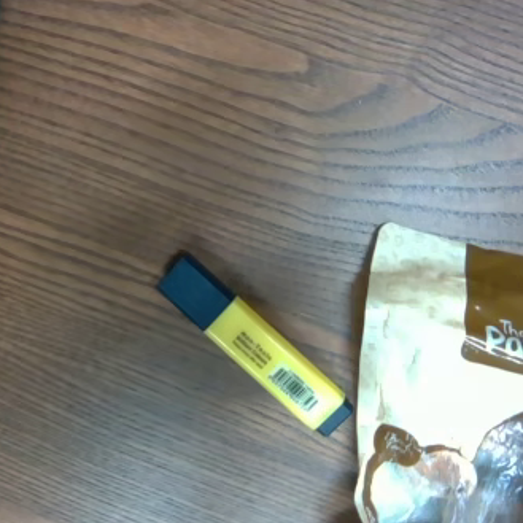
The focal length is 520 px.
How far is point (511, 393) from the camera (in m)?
0.228
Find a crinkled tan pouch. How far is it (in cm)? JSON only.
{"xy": [507, 337], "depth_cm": 22.7}
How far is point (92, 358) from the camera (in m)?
0.279
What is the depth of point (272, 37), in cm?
25.0
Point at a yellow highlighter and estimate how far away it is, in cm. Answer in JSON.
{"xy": [194, 290], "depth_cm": 25.2}
